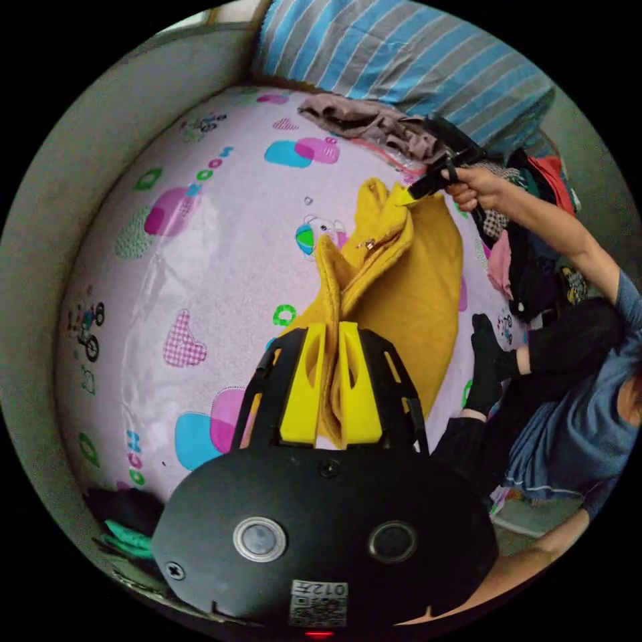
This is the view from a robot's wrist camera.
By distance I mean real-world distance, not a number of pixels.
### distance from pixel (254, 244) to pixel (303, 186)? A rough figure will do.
216 mm

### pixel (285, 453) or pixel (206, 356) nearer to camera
pixel (285, 453)

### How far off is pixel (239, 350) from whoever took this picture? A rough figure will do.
329 mm

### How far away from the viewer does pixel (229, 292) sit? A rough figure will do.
334 mm

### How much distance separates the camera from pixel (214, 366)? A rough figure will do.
312 mm

